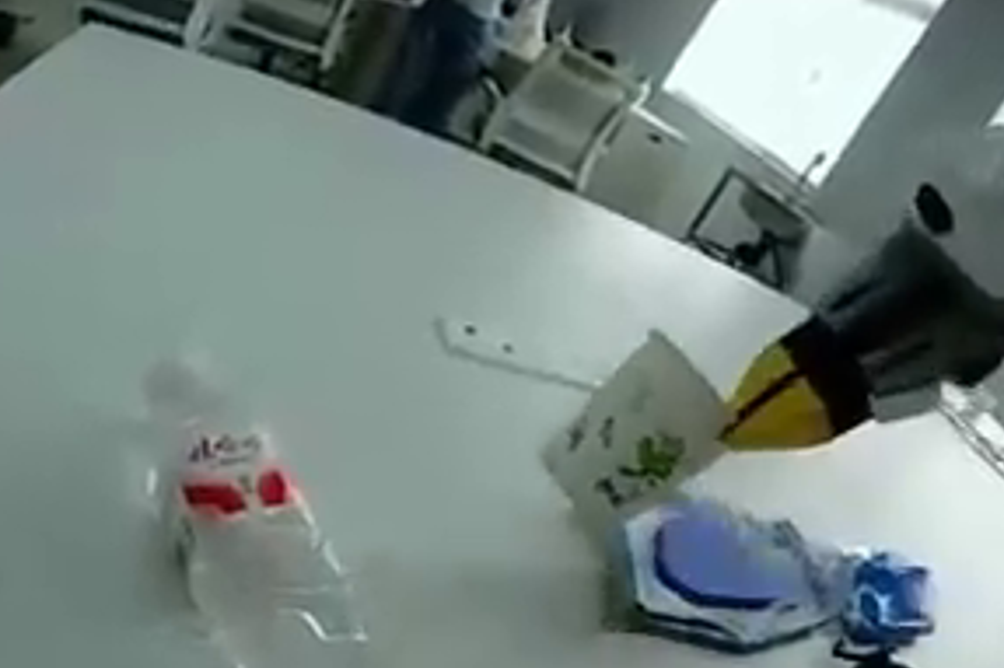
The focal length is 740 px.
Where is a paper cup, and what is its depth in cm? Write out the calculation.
Location: (645, 435)
Endpoints: (575, 503), (701, 377)
Size in pixels = sqrt((701 - 575)^2 + (503 - 377)^2) = 178 px
Actual size: about 8.3 cm
Depth = focal length * actual size / size in pixels = 740 * 8.3 / 178 = 34.5 cm
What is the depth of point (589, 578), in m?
0.419
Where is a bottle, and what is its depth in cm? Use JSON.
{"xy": [271, 592], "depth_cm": 24.4}
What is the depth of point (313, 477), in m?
0.361
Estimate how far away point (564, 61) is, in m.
2.802
